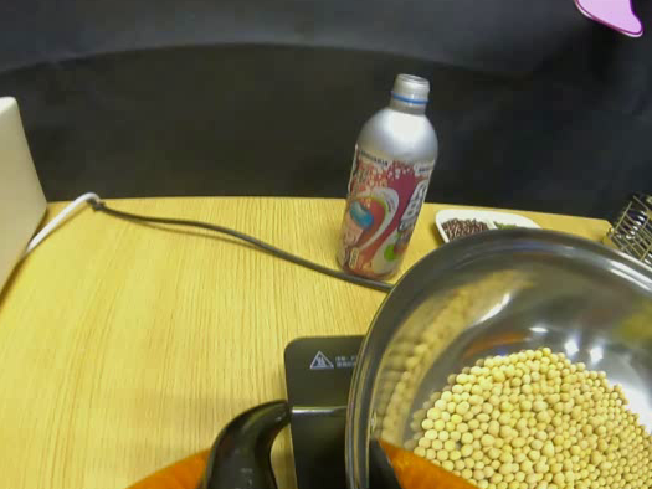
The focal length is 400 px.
For my lab report, what is the width of the drink bottle in meters? Reply in plain English. -> I'd say 0.059 m.
Is the black induction cooktop or is the drink bottle the farther one from the camera? Reply in plain English. -> The drink bottle, by depth.
What's the straight distance from the steel pot near (637, 328) over to the drink bottle near (390, 179) in meters? Reply in plain English. -> My estimate is 0.212 m.
Depth reading at the steel pot in meters? Reply in plain English. -> It's 0.199 m away.
